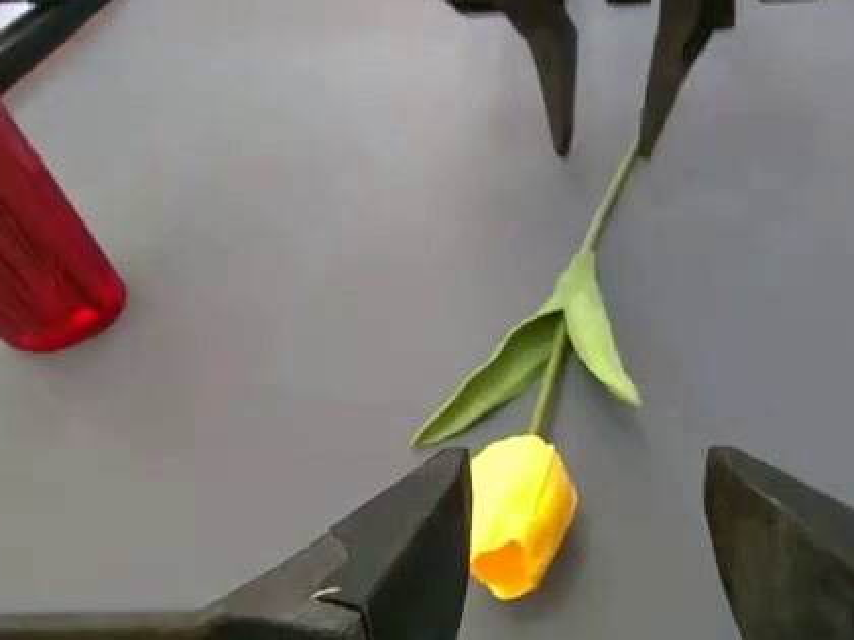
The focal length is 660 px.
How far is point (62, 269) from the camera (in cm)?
26.3
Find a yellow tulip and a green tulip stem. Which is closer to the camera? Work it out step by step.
Yellow tulip: pixel (523, 490), depth ≈ 18.7 cm
Green tulip stem: pixel (541, 417), depth ≈ 24.4 cm
Compare the depths: 18.7 < 24.4
Answer: yellow tulip
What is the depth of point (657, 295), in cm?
28.5
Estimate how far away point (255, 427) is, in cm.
24.6
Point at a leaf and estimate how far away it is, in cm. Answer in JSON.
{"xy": [509, 370], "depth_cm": 25.7}
